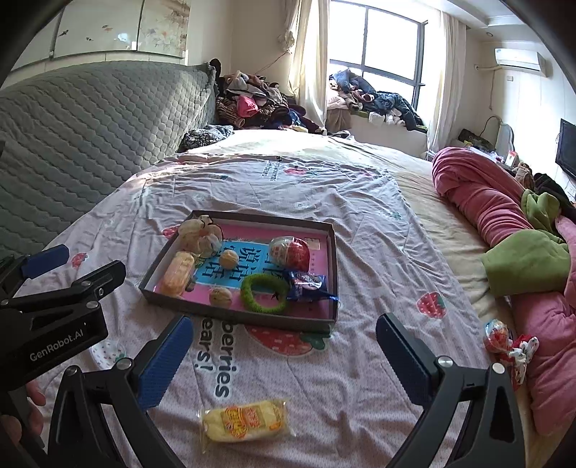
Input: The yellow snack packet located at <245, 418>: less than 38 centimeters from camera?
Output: Yes
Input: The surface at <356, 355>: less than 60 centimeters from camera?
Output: Yes
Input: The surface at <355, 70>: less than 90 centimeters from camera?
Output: No
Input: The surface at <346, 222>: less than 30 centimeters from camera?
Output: No
